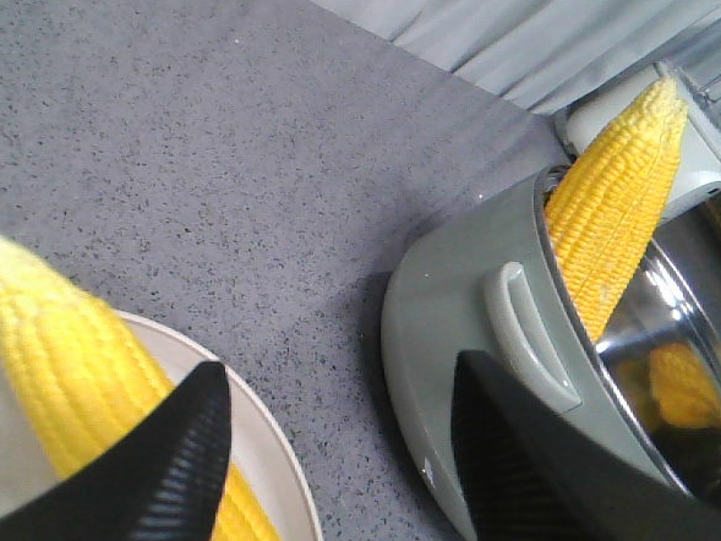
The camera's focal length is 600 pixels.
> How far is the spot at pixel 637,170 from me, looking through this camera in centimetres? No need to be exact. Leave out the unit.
34
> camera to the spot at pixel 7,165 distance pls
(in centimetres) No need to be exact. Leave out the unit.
27
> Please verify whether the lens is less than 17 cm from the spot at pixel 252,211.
no
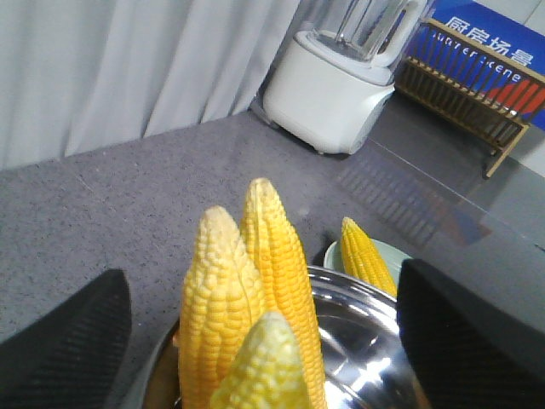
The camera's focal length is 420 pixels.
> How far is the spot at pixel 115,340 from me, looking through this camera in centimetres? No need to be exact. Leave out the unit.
11
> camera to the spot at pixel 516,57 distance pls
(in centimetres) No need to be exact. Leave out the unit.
119
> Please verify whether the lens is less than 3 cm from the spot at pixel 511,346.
no
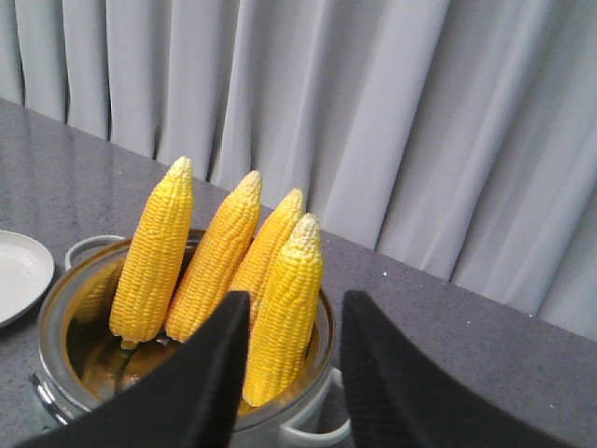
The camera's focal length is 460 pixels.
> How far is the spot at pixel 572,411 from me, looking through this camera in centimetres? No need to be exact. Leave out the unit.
54
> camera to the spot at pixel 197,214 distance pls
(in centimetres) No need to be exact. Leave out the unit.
77
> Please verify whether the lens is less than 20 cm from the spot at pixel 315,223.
no
